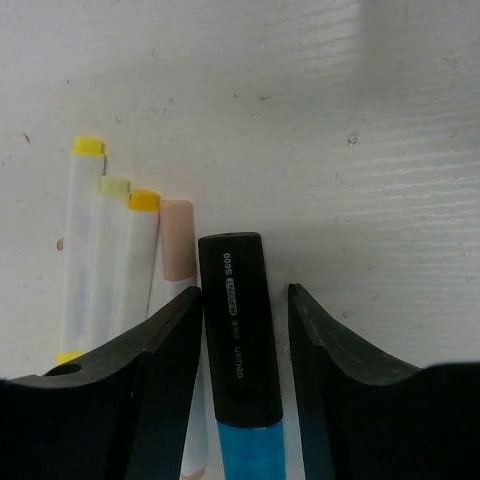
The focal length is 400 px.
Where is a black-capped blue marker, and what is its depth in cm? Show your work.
Location: (233, 265)
Edge pixels: (208, 361), (275, 354)
Size in pixels = √((275 − 208)² + (361 − 354)²) = 67 px
Physical size ≈ 2.5 cm
Distance = focal length × physical size / size in pixels = 400 × 2.5 / 67 = 14.9 cm
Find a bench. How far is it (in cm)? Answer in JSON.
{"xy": [437, 151], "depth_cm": 13.2}
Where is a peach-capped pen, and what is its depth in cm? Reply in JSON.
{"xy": [176, 250], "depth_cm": 15.4}
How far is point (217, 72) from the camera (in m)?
0.143
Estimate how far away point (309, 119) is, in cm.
13.9
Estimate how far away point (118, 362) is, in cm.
7.9
